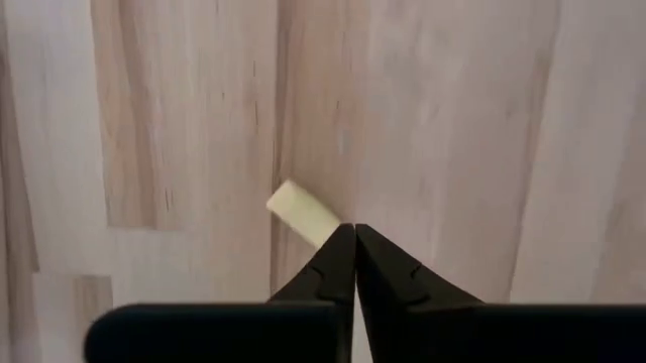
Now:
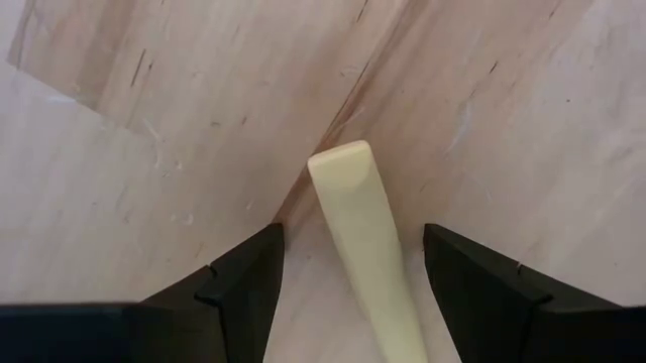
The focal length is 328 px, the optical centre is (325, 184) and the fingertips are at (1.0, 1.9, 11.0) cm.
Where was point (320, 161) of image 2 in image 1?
[271, 202]
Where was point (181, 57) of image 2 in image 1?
[184, 183]
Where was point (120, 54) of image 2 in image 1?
[156, 197]
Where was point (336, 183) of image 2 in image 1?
[282, 210]
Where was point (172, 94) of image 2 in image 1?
[188, 203]
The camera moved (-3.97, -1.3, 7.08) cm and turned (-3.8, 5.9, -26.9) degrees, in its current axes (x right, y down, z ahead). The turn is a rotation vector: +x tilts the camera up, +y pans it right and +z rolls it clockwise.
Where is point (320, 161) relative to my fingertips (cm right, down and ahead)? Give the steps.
Match in image 1: (271, 202)
Lens distortion: small
Without the rotation = (271, 202) rotated by (3.8, -5.9, 26.9) degrees = (239, 146)
Shift in x = 239 − 320 = -81 px
Pixels from centre = 239 − 325 = -86 px
Depth = (focal length × move right − pixels from centre × move ahead) / shift = (328 × (-3.97) − (-86) × 7.08) / (-81) = (-1302.16 − (-608.88)) / (-81) = -693.28 / (-81) = 8.6 cm
Right of the camera = (x − centre x) × depth / focal length = (320 − 325) × 8.6 / 328 = -0.1 cm
Down from the camera = (y − centre y) × depth / focal length = (161 − 184) × 8.6 / 328 = -0.6 cm
From the fingertips = (right, down, depth) − fingertips = (-0.1, -0.6, 8.6) − (1.0, 1.9, 11.0) = (-1.1, -2.5, -2.4) cm
Would the fingertips close on that exact spot? no
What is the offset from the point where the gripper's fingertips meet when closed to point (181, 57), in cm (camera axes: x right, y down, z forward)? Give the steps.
Match in image 1: (184, 183)
Lens distortion: small
Without the rotation = (184, 183) rotated by (3.8, -5.9, 26.9) degrees = (164, 86)
Shift in y = 86 − 57 = 29 px
Pixels from centre = 86 − 184 = -98 px
Depth = (focal length × move down − pixels from centre × move ahead) / shift = (328 × (-1.3) − (-98) × 7.08) / 29 = (-426.4 − (-693.84)) / 29 = 267.44 / 29 = 9.2 cm
Right of the camera = (x − centre x) × depth / focal length = (181 − 325) × 9.2 / 328 = -4.0 cm
Down from the camera = (y − centre y) × depth / focal length = (57 − 184) × 9.2 / 328 = -3.6 cm
From the fingertips = (right, down, depth) − fingertips = (-4.0, -3.6, 9.2) − (1.0, 1.9, 11.0) = (-5.0, -5.5, -1.8) cm
Would the fingertips close on that exact spot? no
